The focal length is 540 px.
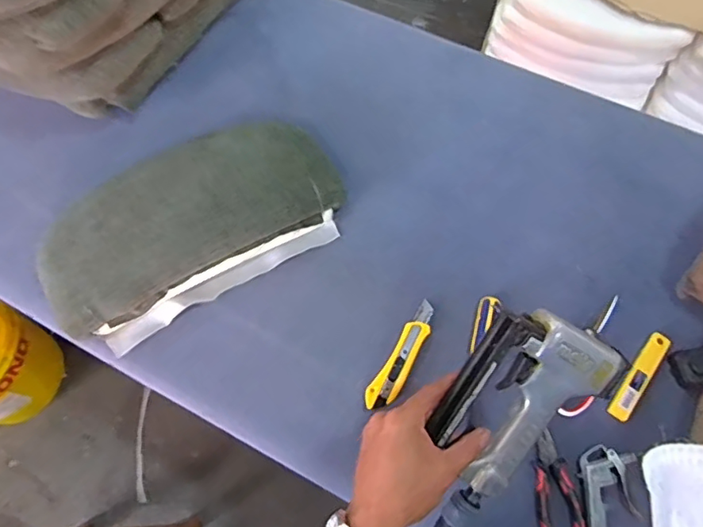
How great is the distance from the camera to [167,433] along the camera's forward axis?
143.7 centimetres

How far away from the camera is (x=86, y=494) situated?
1.418 m

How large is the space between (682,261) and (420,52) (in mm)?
544

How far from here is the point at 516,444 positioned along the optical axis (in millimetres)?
475

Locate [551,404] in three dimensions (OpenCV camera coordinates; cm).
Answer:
(17.3, 12.2, 46.6)

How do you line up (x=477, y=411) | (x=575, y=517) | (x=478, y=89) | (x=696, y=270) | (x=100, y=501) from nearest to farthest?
1. (x=477, y=411)
2. (x=575, y=517)
3. (x=696, y=270)
4. (x=478, y=89)
5. (x=100, y=501)

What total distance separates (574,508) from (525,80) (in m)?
0.682

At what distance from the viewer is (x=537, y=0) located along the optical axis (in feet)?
4.572

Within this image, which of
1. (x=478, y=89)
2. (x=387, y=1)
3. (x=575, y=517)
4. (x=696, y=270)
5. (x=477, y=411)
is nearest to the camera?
(x=477, y=411)

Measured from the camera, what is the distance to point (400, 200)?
2.794 ft

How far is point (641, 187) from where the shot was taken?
0.862 m

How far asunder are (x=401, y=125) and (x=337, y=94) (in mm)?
123

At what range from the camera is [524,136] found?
868mm

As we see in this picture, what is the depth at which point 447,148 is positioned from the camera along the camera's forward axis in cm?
87.5

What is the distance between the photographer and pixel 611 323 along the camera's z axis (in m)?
0.778

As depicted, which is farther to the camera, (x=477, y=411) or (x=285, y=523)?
(x=285, y=523)

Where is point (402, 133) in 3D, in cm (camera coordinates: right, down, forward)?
(8.5, -21.5, 88.7)

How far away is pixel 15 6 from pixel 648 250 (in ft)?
2.993

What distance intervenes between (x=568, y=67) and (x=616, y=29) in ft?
0.494

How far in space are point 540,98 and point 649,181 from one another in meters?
0.223

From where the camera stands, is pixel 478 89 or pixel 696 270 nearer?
pixel 696 270

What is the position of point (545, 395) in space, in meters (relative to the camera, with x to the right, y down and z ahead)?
(0.168, 0.114, 0.463)

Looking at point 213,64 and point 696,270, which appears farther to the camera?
point 213,64
